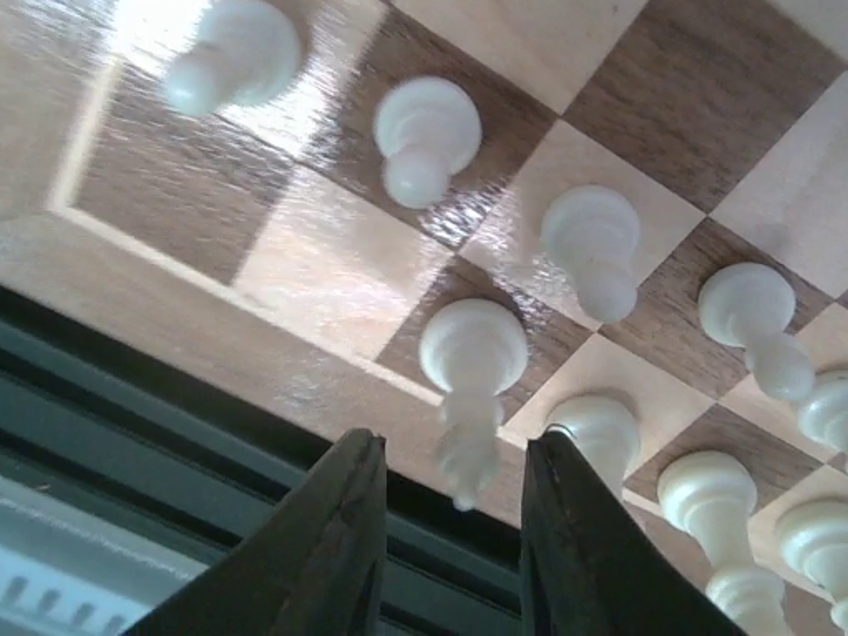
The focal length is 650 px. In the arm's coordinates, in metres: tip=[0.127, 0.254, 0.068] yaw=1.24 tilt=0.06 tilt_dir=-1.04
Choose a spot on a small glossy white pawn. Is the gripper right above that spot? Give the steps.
Small glossy white pawn: at (745, 303)
Going straight down, the gripper lands at: (461, 459)
Gap right in the image: about 0.046 m
Gap up in the image: about 0.014 m
Image right, in the arm's axes = (cos(yaw), sin(yaw)) = (cos(1.24), sin(1.24)) = (0.325, 0.946)
Image up, in the arm's axes = (-sin(yaw), cos(yaw)) = (-0.946, 0.325)
Move = gap right * image right + gap up * image up = 0.046 * (0.325, 0.946) + 0.014 * (-0.946, 0.325) = (0.002, 0.048) m
Target = tip + move = (0.127, 0.254) + (0.002, 0.048) = (0.129, 0.302) m
Length of the move = sqrt(0.002^2 + 0.048^2) = 0.048 m
Lined up (within 0.02 m)? 0.048 >= 0.02, so no
